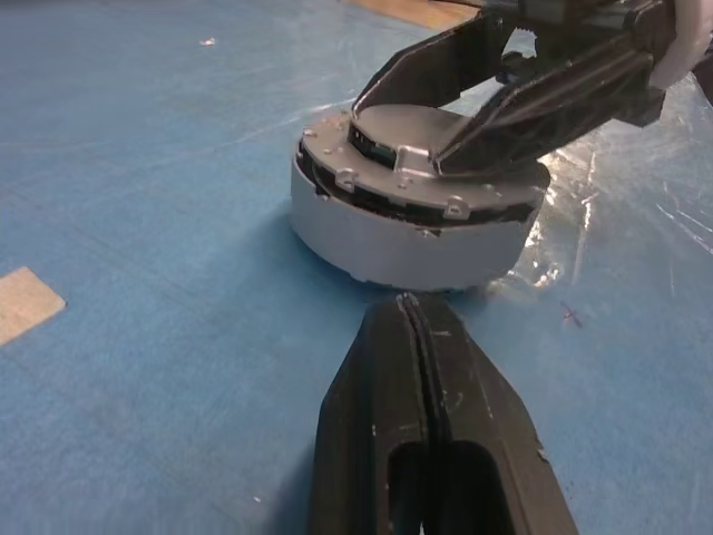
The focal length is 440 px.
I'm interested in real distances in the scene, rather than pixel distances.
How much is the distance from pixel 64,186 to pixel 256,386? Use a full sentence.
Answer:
Going straight from pixel 64,186 to pixel 256,386 covers 12.2 cm.
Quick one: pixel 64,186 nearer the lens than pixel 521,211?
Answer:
no
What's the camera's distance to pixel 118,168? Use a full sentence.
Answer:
The camera's distance to pixel 118,168 comes out to 18.6 cm.
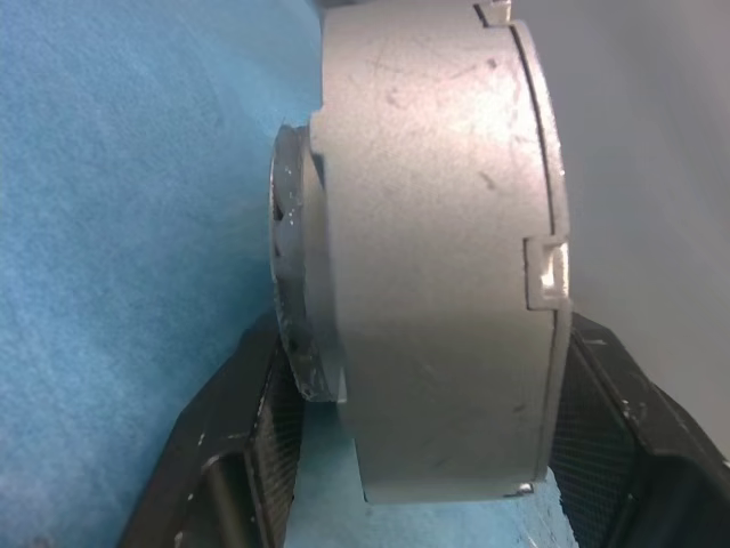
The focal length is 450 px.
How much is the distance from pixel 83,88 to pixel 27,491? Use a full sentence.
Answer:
Going straight from pixel 83,88 to pixel 27,491 covers 9.0 cm.
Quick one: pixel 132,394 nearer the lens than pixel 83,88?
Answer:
yes
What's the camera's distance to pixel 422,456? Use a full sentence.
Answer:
The camera's distance to pixel 422,456 comes out to 6.9 cm.
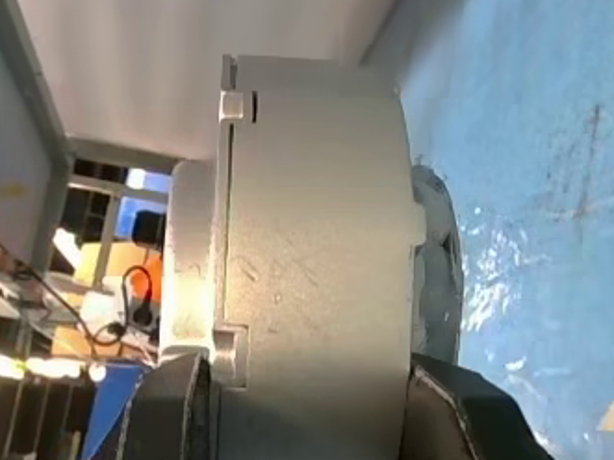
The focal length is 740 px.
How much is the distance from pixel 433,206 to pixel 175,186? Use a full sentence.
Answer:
Going straight from pixel 433,206 to pixel 175,186 covers 3.8 cm.
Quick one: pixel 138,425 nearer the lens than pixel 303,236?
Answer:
yes
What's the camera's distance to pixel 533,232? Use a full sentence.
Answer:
The camera's distance to pixel 533,232 comes out to 32.4 cm.
